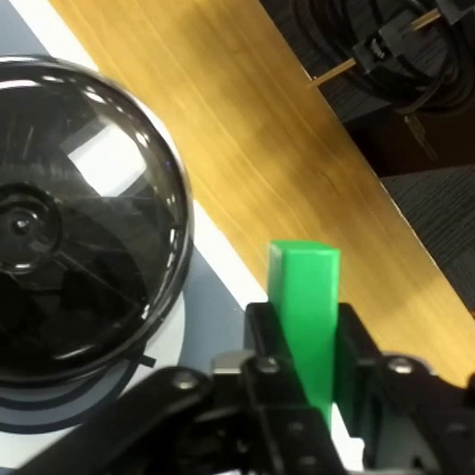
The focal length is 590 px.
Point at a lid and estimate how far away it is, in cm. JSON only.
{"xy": [22, 196], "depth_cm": 20.3}
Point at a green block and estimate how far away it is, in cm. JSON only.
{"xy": [302, 260], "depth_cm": 16.3}
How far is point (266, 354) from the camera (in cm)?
13.4
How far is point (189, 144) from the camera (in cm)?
73.3
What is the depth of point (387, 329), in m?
0.800
